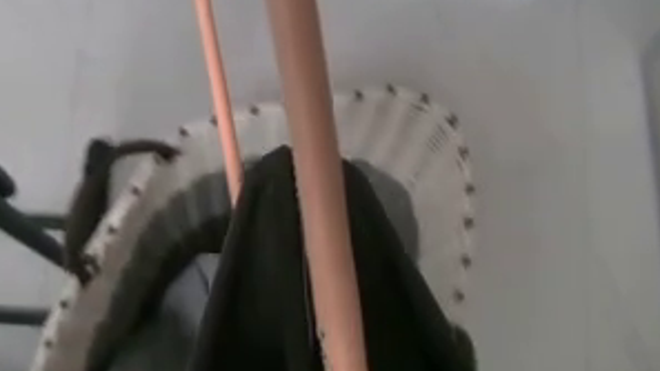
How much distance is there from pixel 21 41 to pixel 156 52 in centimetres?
21.9

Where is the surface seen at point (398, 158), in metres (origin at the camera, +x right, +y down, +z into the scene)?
(0.069, -0.028, 0.783)

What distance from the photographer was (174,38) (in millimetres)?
1138

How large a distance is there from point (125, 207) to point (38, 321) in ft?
1.61

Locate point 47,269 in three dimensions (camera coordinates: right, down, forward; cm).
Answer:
(-42.6, 12.7, 103.3)

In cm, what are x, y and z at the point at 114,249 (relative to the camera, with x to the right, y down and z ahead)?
(-20.4, 6.1, 65.5)

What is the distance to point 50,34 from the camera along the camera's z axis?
3.638ft

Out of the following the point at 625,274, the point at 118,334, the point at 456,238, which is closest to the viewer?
the point at 456,238

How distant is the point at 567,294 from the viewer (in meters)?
1.13

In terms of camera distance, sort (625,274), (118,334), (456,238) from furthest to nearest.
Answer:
(625,274)
(118,334)
(456,238)

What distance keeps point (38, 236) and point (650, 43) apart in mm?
1019

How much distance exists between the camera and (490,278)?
1.12 meters

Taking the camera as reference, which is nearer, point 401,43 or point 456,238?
point 456,238

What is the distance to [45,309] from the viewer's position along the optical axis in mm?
1015

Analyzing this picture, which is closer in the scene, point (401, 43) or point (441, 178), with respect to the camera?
point (441, 178)

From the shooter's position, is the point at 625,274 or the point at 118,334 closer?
the point at 118,334

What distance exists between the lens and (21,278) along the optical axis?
1022mm

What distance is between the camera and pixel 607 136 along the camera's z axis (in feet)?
3.92

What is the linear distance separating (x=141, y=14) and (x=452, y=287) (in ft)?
2.40

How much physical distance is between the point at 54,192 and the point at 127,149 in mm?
532

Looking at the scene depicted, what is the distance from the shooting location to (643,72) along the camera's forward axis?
4.059ft

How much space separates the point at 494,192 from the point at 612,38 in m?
0.33

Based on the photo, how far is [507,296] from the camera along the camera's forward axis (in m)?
1.11
